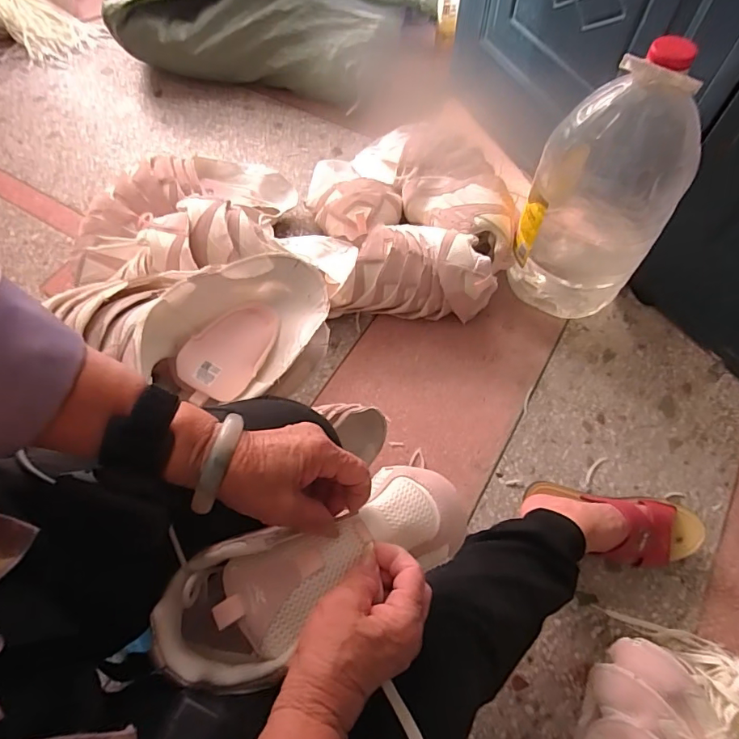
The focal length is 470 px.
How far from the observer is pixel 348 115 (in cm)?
114.5

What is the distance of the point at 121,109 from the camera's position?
3.783 feet

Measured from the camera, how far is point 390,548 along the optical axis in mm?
336

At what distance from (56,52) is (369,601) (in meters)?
1.565

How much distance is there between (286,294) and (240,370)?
111 mm

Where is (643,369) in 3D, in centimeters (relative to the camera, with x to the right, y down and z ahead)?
(46.6, -0.1, 79.9)

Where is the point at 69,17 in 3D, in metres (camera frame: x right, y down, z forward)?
(-0.802, -0.940, 1.256)

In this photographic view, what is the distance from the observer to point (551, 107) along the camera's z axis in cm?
89.0

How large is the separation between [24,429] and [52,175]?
3.428ft

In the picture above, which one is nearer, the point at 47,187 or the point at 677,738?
the point at 677,738

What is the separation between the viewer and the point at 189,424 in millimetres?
286

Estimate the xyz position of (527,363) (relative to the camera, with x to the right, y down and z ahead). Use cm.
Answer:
(27.3, -1.0, 81.3)

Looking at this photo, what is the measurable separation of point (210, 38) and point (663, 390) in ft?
3.902

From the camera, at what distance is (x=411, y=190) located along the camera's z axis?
858mm

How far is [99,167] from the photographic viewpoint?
3.440 ft

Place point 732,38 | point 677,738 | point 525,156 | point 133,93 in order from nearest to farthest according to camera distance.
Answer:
point 677,738 < point 732,38 < point 525,156 < point 133,93

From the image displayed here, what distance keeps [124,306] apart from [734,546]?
86.3 cm

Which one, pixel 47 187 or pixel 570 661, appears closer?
pixel 570 661

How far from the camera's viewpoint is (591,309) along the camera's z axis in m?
0.797

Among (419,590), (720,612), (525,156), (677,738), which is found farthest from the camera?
(525,156)

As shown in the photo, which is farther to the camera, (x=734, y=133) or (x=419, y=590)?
(x=734, y=133)

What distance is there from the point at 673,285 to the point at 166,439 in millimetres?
841

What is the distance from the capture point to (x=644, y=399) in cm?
77.5
